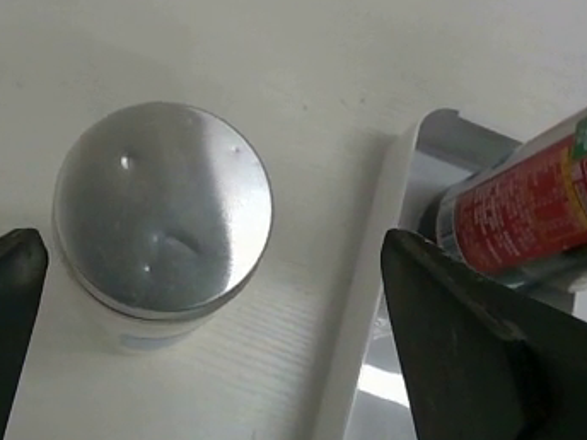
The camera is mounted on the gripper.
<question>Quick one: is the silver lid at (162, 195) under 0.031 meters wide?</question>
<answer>no</answer>
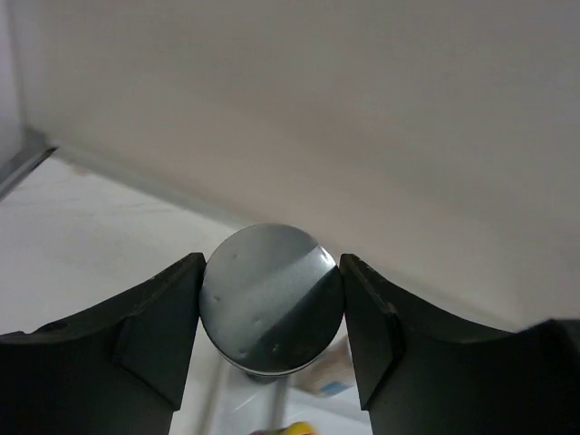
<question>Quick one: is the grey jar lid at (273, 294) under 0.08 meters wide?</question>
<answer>yes</answer>
